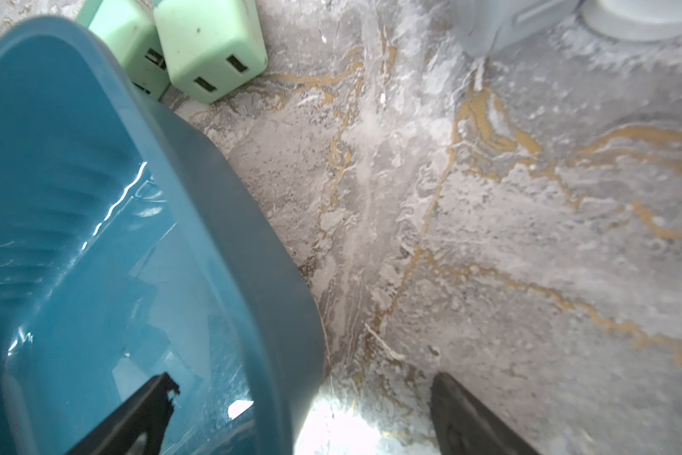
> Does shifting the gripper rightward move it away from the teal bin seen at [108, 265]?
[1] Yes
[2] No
[1]
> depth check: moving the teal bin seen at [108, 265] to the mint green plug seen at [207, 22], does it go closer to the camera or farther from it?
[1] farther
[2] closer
[2]
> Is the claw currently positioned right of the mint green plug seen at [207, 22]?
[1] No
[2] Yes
[2]
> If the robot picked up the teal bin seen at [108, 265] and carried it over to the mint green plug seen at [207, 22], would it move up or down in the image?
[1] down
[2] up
[2]
